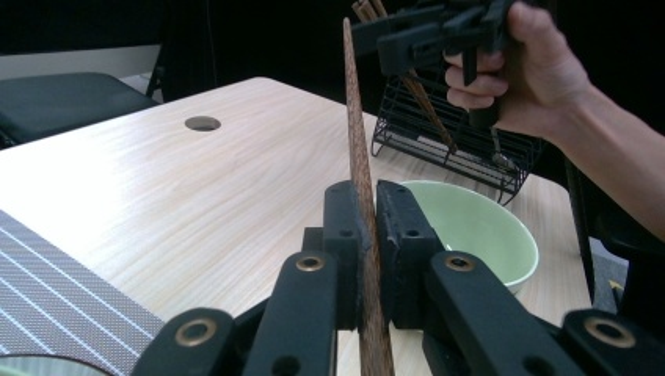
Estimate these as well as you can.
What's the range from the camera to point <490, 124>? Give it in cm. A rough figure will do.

I'd say 30 cm.

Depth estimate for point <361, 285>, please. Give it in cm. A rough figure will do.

That's 8 cm.

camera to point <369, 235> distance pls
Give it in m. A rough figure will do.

0.09 m from the camera.

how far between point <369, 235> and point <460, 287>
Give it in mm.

Just about 31 mm.

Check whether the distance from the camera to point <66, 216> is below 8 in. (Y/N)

N

